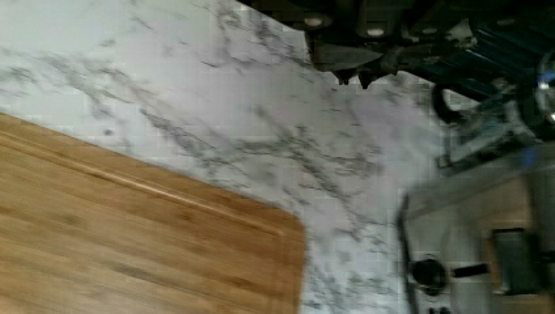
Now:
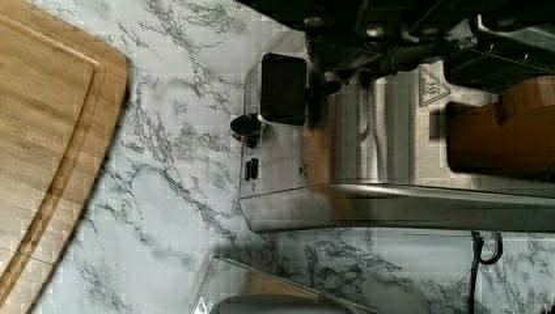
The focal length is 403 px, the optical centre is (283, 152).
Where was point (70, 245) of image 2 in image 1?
out of view
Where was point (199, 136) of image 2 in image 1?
[364, 282]
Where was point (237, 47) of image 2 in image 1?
[380, 188]
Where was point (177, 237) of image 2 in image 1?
out of view
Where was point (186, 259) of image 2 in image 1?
out of view
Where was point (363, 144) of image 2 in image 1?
out of view
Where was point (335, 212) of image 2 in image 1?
out of view
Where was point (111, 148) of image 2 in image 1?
[296, 309]
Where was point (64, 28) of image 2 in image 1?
[248, 204]
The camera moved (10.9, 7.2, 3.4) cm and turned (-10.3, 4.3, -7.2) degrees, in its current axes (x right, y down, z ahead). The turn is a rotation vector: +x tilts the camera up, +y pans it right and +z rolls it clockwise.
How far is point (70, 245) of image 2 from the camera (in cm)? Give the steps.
Same point in image 1: out of view, so can't triangulate
Estimated depth ≈ 30.4 cm
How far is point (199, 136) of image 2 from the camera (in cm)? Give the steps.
Same point in image 1: (364, 282)
Lens distortion: small
Corrected for the turn = (364, 282) rotated by (10.3, -4.3, 7.2) degrees = (319, 212)
Disparity in x = 319 − 199 = 120 px
Pixels from centre = 319 − 283 = 36 px
Depth = (focal length × move right − pixels from centre × move ahead) ÷ disparity = (403 × 10.9 − 36 × 3.4) ÷ 120 = (4392.7 − 122.4) ÷ 120 = 4270.3 ÷ 120 = 35.6 cm
